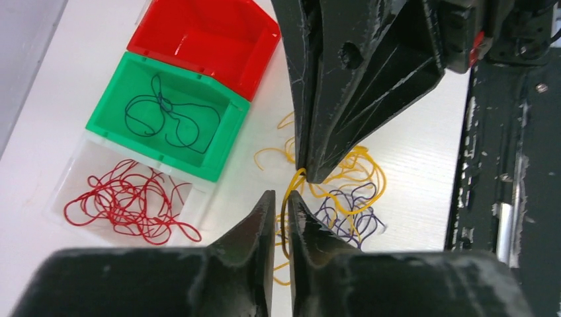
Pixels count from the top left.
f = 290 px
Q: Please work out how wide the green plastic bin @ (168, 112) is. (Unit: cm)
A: About 11.9 cm.
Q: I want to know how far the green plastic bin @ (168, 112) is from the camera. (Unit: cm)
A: 43.8 cm.
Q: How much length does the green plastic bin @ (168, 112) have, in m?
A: 0.184 m or so.
